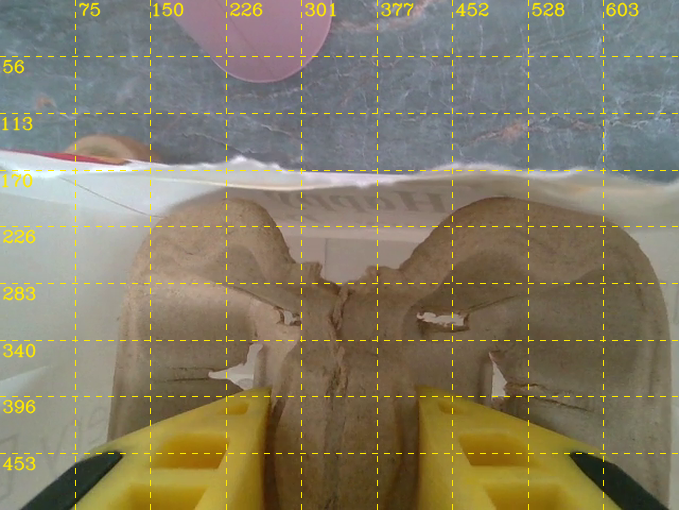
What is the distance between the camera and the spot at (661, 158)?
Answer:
28.1 cm.
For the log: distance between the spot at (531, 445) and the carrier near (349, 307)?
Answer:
3.8 cm.
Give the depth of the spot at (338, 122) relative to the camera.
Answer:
31.1 cm.
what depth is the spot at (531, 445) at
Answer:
6.6 cm.
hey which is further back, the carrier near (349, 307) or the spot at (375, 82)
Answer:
The spot at (375, 82).
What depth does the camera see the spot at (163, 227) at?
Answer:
9.6 cm.
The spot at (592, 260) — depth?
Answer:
8.5 cm.
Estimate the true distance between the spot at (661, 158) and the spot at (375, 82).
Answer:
20.5 cm.
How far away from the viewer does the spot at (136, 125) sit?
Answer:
33.4 cm.
